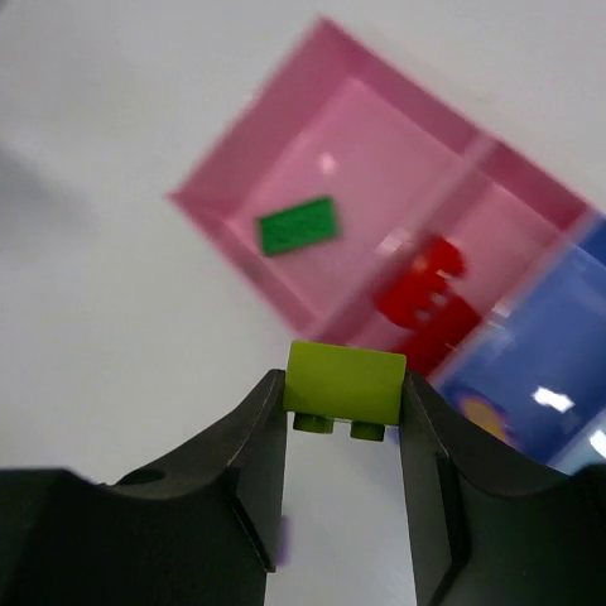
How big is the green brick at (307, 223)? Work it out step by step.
Real size: about 6.3 cm
Opposite edges: (260, 237), (335, 215)
Apparent size = sqrt((335 - 260)^2 + (237 - 215)^2) = 78 px
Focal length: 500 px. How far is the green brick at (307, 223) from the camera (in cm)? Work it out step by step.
Depth = focal length * real size / apparent size = 500 * 6.3 / 78 = 40.4 cm
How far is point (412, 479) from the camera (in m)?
0.11
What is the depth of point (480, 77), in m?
0.37
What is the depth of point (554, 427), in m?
0.31
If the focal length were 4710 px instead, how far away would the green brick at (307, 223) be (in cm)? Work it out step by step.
Depth = focal length * real size / apparent size = 4710 * 6.3 / 78 = 380.4 cm
